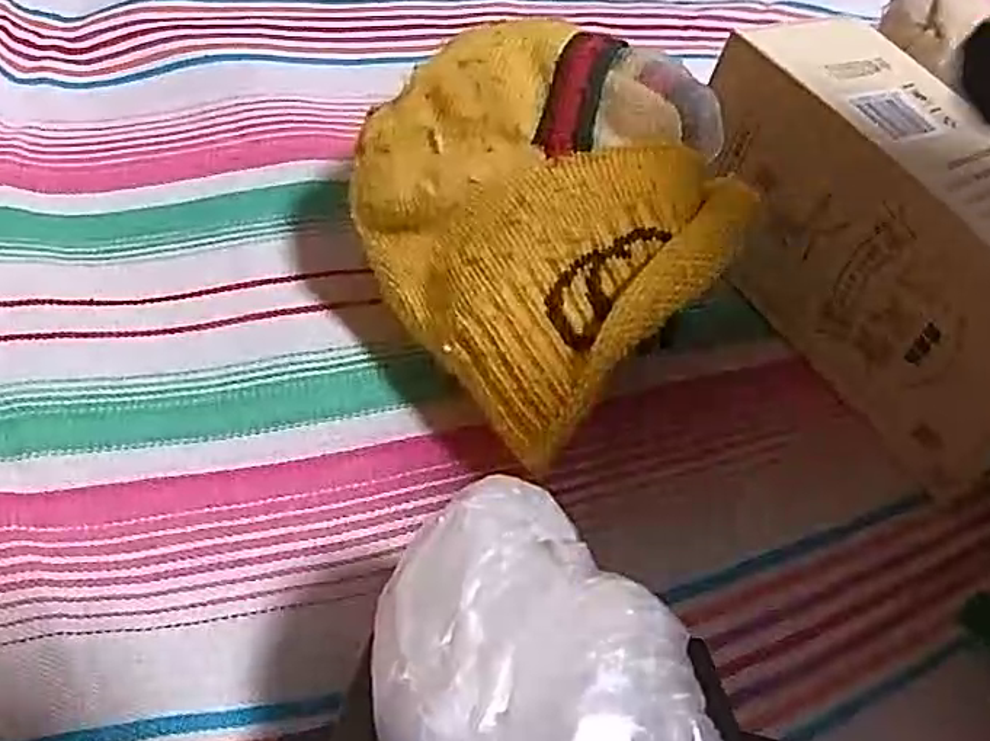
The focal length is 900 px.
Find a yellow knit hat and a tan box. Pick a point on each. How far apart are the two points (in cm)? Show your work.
Yellow knit hat: pixel (540, 212), depth ≈ 14.2 cm
Tan box: pixel (944, 285), depth ≈ 15.8 cm
Difference in the image plane ≈ 7.8 cm
Depth difference = 15.8 - 14.2 = 1.6 cm
Distance = √(difference in the image plane² + depth difference²) = √(7.8² + 1.6²) = 8.0 cm
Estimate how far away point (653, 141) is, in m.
0.14
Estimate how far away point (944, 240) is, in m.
0.15
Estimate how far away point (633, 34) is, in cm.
25.4
